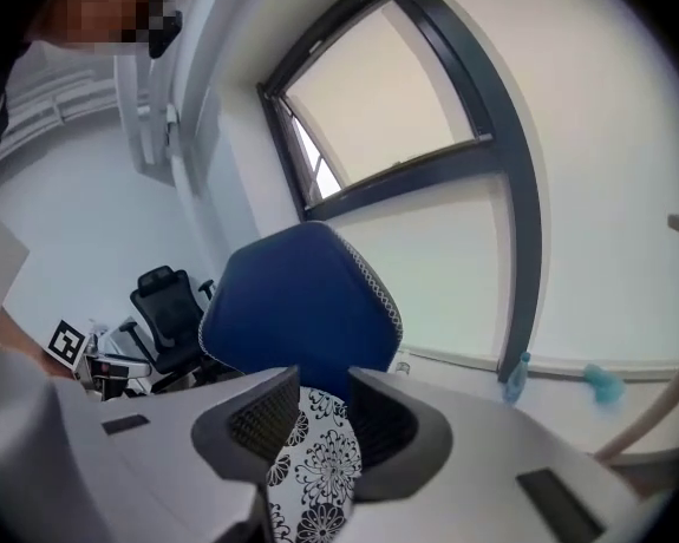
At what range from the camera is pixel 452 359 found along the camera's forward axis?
68.2 centimetres

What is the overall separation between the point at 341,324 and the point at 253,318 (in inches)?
7.85

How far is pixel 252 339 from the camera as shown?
0.35 meters

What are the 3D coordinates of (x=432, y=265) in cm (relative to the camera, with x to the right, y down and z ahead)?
(36.7, -2.7, 66.4)

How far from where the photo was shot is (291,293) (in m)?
0.32

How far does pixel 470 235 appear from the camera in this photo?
1.745 ft

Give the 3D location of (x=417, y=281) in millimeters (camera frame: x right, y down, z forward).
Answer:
(333, 41, 734)

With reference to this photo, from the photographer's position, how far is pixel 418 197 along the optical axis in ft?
1.98

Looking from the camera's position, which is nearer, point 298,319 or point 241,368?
point 298,319

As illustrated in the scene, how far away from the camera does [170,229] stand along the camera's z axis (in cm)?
114.9

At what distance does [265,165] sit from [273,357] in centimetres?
87.8

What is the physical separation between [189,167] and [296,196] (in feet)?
3.89

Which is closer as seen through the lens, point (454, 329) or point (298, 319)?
point (298, 319)

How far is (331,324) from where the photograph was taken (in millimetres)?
294

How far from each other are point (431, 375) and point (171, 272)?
1858 millimetres

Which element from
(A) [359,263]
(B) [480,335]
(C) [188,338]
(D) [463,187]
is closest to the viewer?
(A) [359,263]

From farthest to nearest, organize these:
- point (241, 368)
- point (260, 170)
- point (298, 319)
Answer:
point (260, 170) → point (241, 368) → point (298, 319)

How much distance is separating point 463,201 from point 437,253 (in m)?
0.21

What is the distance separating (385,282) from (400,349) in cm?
36.0

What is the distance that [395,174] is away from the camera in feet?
1.88

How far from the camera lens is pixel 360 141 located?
822 millimetres

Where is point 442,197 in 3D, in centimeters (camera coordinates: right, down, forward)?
(35.3, -25.3, 54.9)

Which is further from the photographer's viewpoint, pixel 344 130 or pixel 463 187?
pixel 344 130
